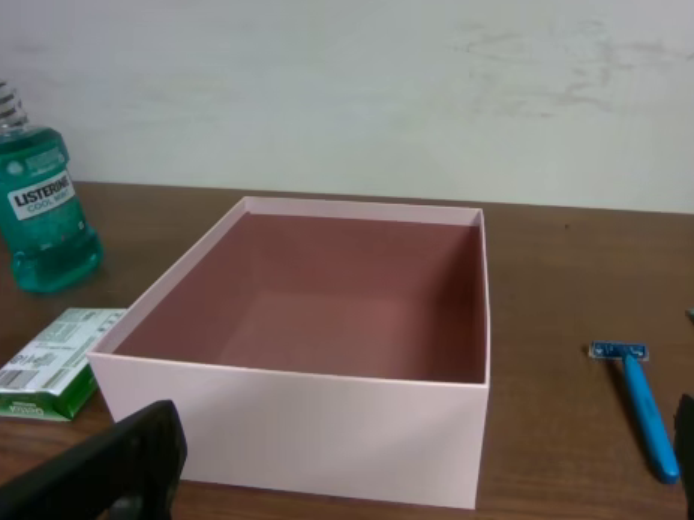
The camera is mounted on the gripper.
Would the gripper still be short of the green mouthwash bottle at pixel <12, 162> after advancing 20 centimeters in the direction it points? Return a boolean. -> true
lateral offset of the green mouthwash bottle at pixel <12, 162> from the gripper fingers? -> Looks like 12.8 inches left.
